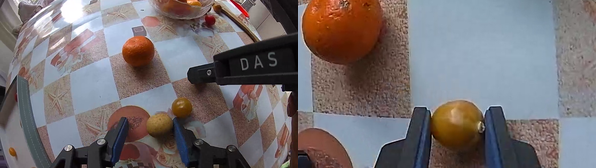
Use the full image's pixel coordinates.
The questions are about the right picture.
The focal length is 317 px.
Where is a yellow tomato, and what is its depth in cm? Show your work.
Location: (457, 125)
Opposite edges: (457, 99), (457, 150)
Size in the image = 150 - 99 = 51 px
True size ≈ 2.0 cm
Depth = focal length * true size / size in the image = 317 * 2.0 / 51 = 12.4 cm
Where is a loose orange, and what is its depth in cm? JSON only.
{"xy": [342, 21], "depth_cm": 12.5}
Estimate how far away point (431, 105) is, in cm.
14.0
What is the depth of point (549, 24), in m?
0.124
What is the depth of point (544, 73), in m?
0.123
